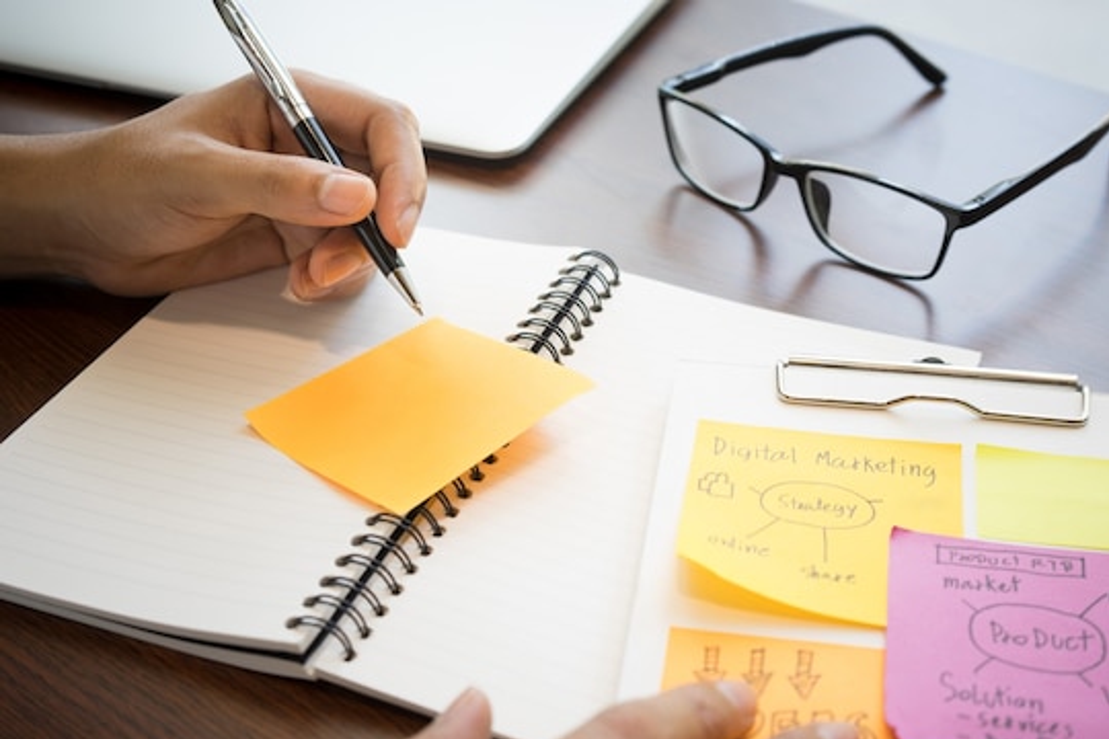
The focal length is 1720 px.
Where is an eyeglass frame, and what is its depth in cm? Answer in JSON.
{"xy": [801, 169], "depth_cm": 54.0}
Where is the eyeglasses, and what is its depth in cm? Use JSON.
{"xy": [832, 187], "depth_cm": 54.8}
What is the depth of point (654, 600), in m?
0.425
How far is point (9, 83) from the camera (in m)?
0.621
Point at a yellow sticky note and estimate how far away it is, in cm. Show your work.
Position in the image: (415, 413)
Opposite edges: (263, 438), (588, 380)
Apparent span = √((588 - 263)² + (438 - 380)²) = 330 px
Actual span ≈ 9.1 cm
Distance from the camera = focal length × actual span / apparent span = 1720 × 9.1 / 330 = 47.4 cm
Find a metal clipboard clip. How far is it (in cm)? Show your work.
Position in the image: (933, 386)
Opposite edges: (777, 374), (1089, 399)
Apparent span = √((1089 - 777)² + (399 - 374)²) = 313 px
Actual span ≈ 8.5 cm
Distance from the camera = focal length × actual span / apparent span = 1720 × 8.5 / 313 = 46.7 cm
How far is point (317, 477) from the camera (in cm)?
45.9
